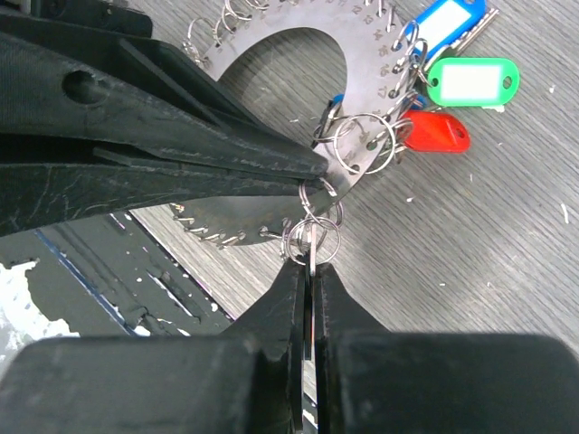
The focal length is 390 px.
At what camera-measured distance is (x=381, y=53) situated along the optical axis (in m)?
0.157

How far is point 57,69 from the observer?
91mm

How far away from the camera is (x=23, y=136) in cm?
9.9

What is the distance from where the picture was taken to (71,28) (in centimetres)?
11.3

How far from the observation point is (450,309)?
0.206 metres

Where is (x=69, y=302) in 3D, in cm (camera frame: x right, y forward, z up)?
(-15.2, 28.1, -5.9)

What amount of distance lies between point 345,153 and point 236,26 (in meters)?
0.115

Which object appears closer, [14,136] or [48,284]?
[14,136]

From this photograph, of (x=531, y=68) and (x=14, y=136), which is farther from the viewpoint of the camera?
(x=531, y=68)

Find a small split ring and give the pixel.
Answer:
(311, 237)

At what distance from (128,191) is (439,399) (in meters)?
0.104

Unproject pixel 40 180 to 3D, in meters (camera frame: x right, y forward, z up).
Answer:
(-0.060, 0.100, 0.009)

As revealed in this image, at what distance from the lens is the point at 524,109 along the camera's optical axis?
7.29 inches

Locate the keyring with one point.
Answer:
(365, 46)

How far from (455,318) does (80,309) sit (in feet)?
0.803

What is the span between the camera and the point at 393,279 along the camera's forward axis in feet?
0.701

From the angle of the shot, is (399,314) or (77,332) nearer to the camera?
(399,314)

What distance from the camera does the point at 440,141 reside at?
0.175 meters

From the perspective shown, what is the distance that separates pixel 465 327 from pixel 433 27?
15.5 centimetres
